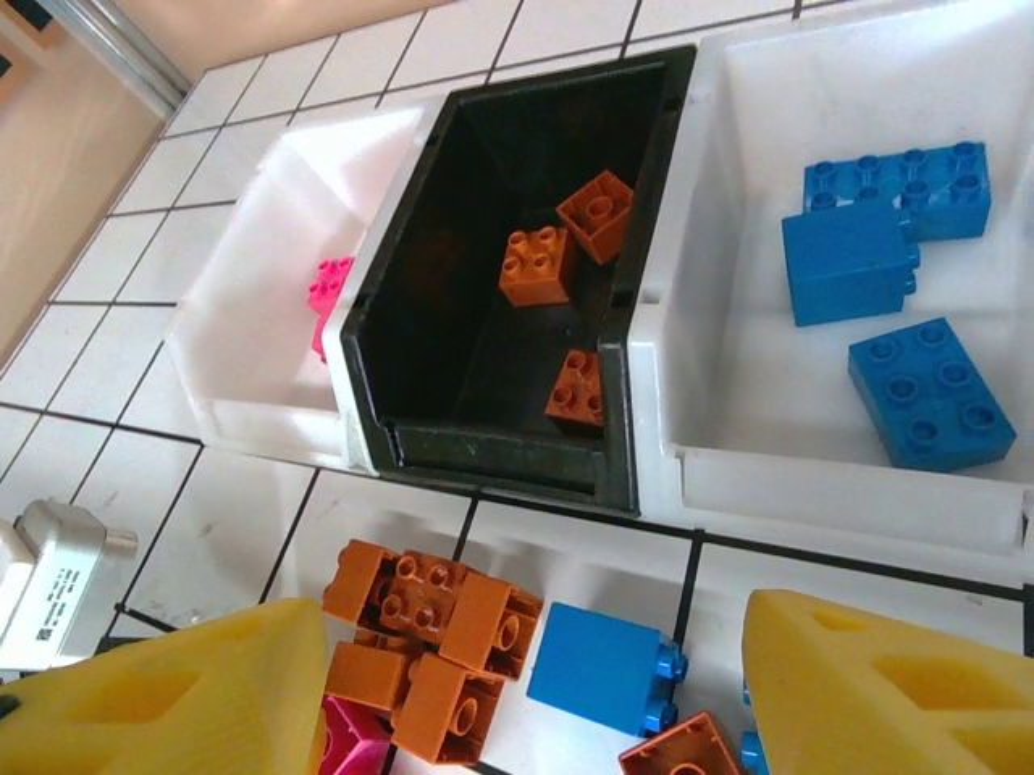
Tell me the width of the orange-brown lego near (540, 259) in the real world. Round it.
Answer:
approximately 3 centimetres
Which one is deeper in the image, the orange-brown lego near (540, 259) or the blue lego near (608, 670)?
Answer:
the orange-brown lego
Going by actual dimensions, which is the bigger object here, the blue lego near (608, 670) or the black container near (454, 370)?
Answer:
the black container
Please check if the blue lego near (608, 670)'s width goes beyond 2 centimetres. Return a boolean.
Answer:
true
